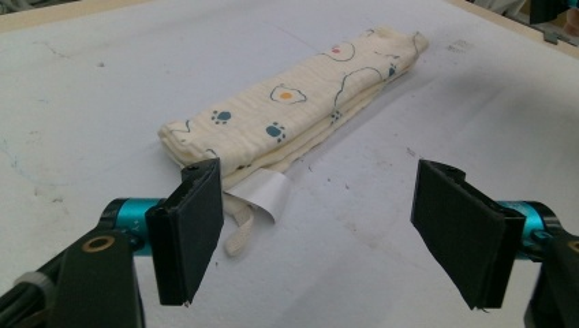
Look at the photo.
depth of the white label located at column 264, row 196:
7.4 inches
the spot at pixel column 469, row 233 depth estimate:
3.0 inches
front-most of the loose cream strap located at column 241, row 237, the spot at pixel column 383, row 140:
The loose cream strap located at column 241, row 237
the spot at pixel column 85, row 228 z distance from camera:
6.8 inches
front-most of the spot at pixel column 482, row 33, the spot at pixel column 47, row 245:
The spot at pixel column 47, row 245
the spot at pixel column 374, row 241/the spot at pixel column 567, row 166 closer to camera:
The spot at pixel column 374, row 241
